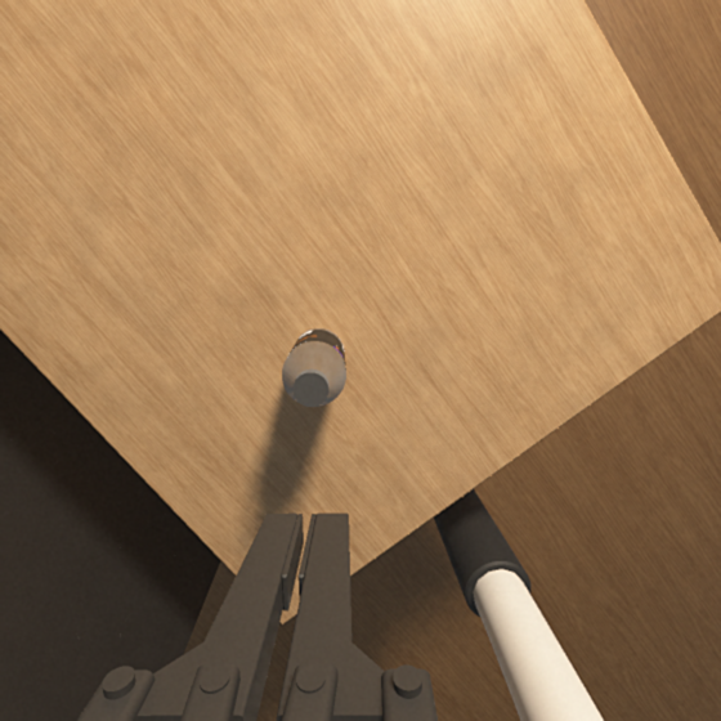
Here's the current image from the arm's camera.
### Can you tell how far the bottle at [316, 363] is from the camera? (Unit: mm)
around 402 millimetres

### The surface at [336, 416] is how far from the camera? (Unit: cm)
around 56.4 centimetres

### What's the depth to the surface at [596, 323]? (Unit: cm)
around 55.8 centimetres

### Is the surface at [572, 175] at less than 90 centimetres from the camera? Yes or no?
yes

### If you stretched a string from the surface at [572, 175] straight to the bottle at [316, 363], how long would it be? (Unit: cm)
around 37.6 centimetres

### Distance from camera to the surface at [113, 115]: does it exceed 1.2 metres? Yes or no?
no

